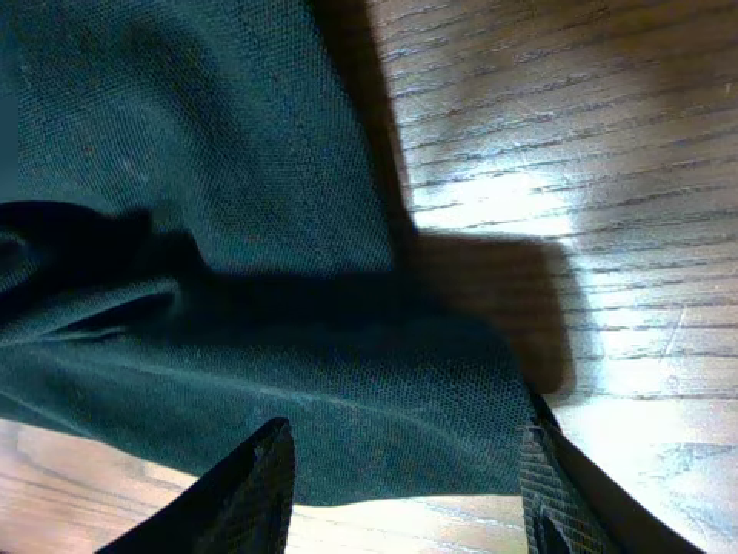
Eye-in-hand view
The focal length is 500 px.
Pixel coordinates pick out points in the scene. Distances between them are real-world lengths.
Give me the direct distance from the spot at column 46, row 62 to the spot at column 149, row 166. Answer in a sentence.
Going straight from the spot at column 46, row 62 to the spot at column 149, row 166 covers 3 centimetres.

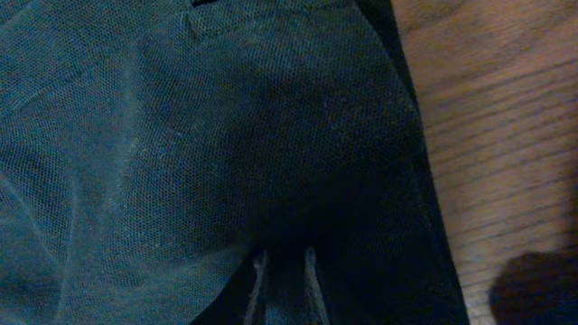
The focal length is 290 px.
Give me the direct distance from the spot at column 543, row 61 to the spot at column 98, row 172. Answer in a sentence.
Going straight from the spot at column 543, row 61 to the spot at column 98, row 172 covers 13 centimetres.

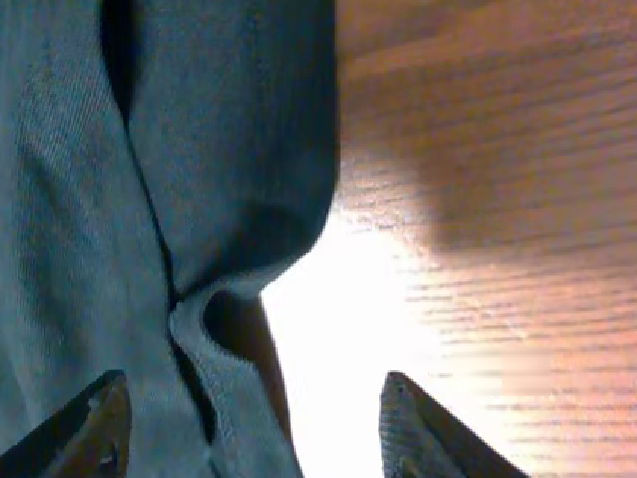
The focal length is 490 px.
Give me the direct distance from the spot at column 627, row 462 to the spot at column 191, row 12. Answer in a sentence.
Going straight from the spot at column 627, row 462 to the spot at column 191, row 12 covers 16 centimetres.

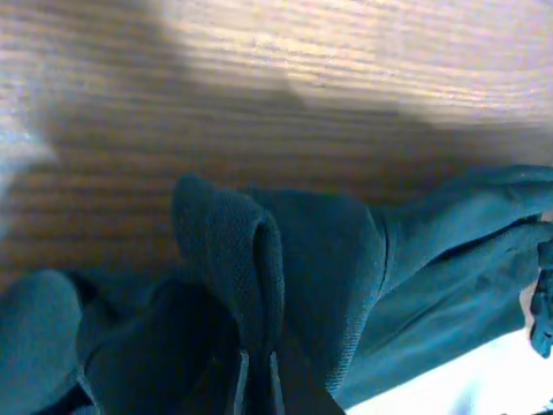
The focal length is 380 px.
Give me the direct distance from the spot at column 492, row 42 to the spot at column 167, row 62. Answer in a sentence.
Going straight from the spot at column 492, row 42 to the spot at column 167, row 62 covers 29 centimetres.

